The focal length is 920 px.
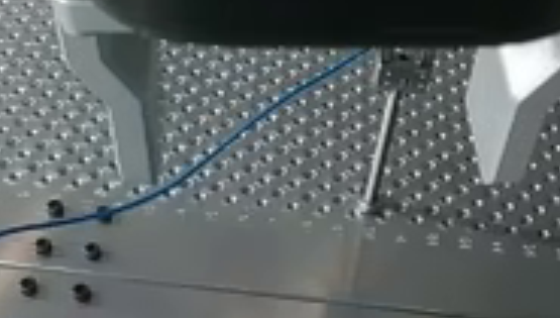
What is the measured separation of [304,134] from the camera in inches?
25.11

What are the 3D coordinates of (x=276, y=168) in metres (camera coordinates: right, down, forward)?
(-0.002, 0.006, 0.614)

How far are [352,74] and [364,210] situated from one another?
135 millimetres

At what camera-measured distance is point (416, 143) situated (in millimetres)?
640

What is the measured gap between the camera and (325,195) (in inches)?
23.62

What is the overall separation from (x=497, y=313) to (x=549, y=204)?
101 millimetres

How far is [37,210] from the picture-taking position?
1.871ft

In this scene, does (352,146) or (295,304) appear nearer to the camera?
(295,304)

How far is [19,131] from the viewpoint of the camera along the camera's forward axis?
617 millimetres

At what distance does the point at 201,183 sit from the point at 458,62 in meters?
0.235

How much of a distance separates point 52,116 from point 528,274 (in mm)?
329

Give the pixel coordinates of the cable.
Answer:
(207, 162)

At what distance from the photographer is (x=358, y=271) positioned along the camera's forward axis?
0.559 metres

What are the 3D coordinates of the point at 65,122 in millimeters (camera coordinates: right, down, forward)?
(-148, -25, 627)

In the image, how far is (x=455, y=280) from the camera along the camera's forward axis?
56.0cm

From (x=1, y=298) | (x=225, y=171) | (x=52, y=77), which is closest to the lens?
(x=1, y=298)

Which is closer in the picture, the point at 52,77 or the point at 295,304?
the point at 295,304

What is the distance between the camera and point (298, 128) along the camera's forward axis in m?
0.642
